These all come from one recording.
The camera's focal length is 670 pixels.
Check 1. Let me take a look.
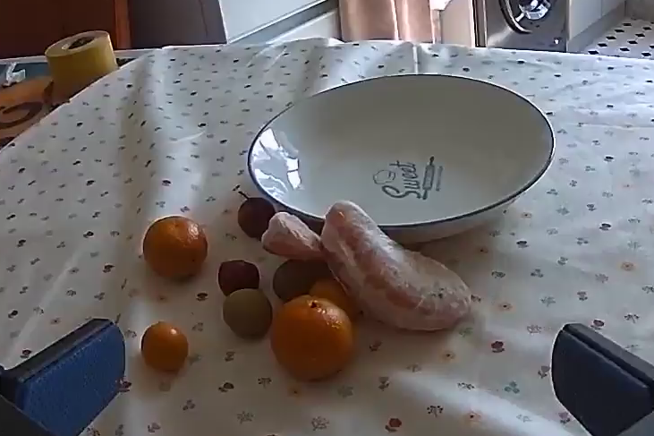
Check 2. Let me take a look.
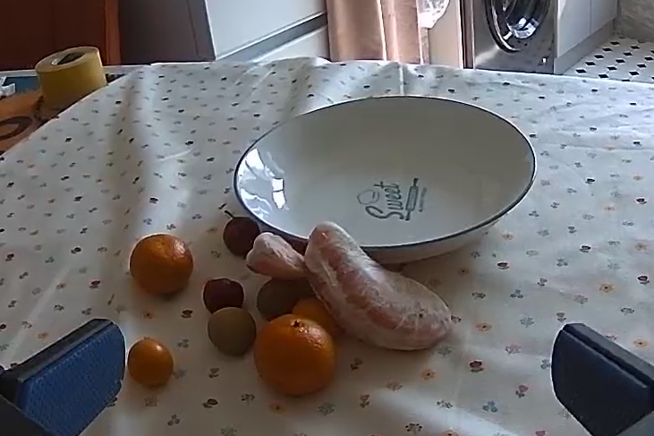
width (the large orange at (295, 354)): 0.04 m.
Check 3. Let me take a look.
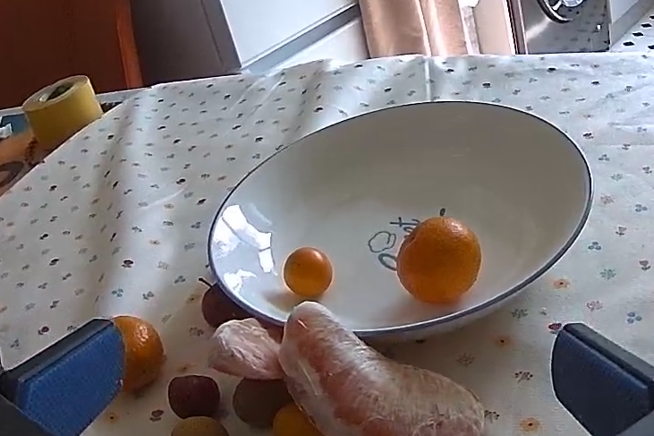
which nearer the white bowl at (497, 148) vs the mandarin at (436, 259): The mandarin.
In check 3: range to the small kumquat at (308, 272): 0.34 m.
